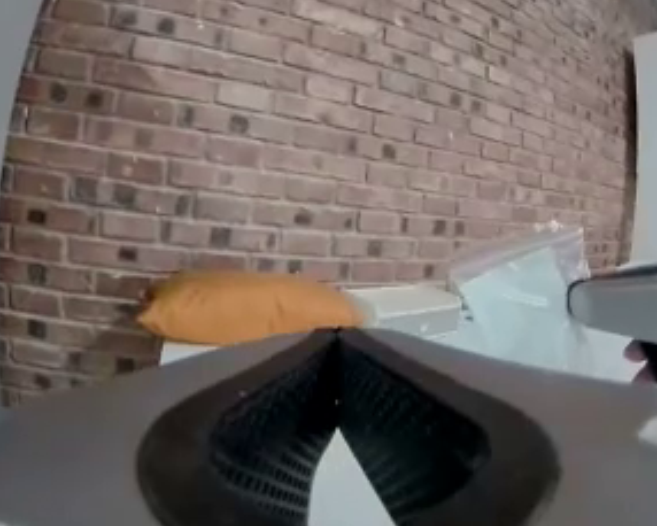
Can you see whether point (426, 150) or point (584, 106) is farther from the camera?

point (584, 106)

Can you see whether point (495, 180) or point (141, 37) is farther from the camera?

point (495, 180)

Can you see whether point (31, 70) or point (444, 113) is farther from the camera?

point (444, 113)

Tell me the distance between point (426, 150) and point (322, 161). Use metres. No need to be exact. Leave out the unit.

0.29

In this picture, how far from the camera is point (322, 161)? Use metres. No need to be exact. Leave out the unit.

0.74

How far does point (495, 180) sit from point (141, 37)? Use metres. No need to be exact. Leave out the unit.

1.00

How far apart, point to point, are point (31, 70) and point (444, 113)? Use metres. No need to be exact. Leave out the unit.

0.97

